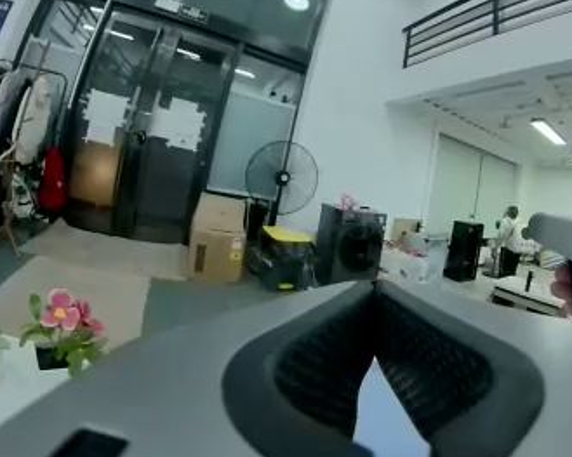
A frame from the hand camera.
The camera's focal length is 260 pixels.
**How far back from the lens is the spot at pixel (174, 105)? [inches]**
Depth: 123 inches.

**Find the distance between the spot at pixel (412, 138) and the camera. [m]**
Around 3.86 meters.

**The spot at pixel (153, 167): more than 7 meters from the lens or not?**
No.

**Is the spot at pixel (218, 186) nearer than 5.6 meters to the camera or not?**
Yes.

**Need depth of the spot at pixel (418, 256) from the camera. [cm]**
326 centimeters.

